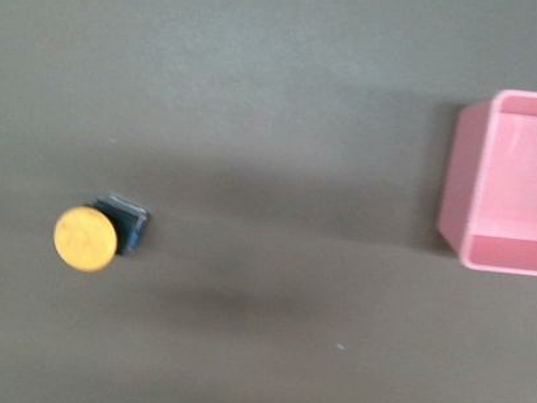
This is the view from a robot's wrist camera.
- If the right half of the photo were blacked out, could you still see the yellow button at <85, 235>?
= yes
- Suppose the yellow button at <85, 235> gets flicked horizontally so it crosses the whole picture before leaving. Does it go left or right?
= right
